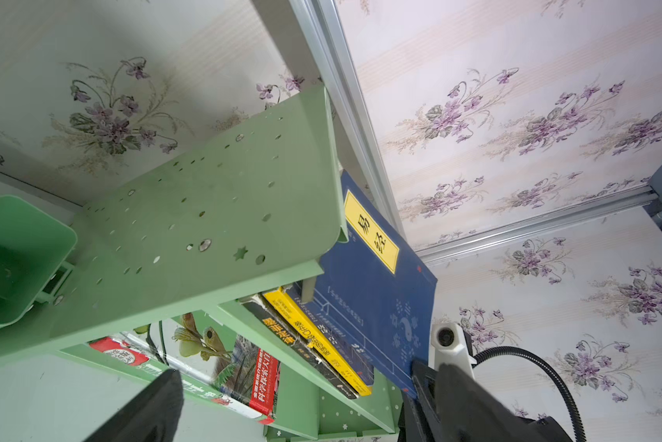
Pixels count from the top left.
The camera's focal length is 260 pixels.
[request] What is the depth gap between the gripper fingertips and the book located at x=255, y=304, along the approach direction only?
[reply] 0.069 meters
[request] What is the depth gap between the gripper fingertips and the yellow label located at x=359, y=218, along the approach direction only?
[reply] 0.159 meters
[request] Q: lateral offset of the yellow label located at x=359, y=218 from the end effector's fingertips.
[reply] right by 0.044 meters
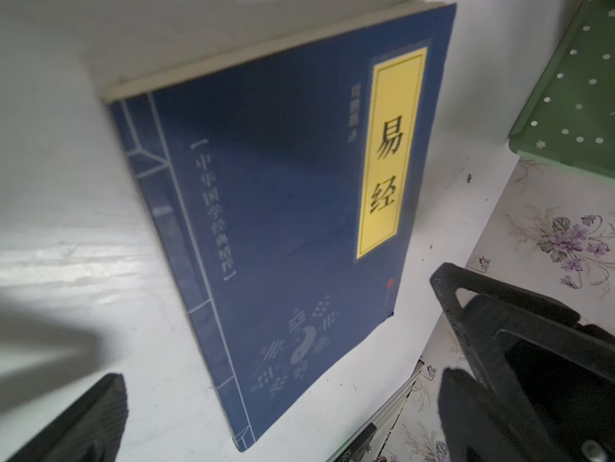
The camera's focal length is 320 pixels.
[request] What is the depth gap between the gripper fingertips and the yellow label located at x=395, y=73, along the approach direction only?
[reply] 0.067 meters
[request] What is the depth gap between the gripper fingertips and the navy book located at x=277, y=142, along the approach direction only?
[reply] 0.033 meters
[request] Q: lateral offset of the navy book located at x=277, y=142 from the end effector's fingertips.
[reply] left by 0.003 meters
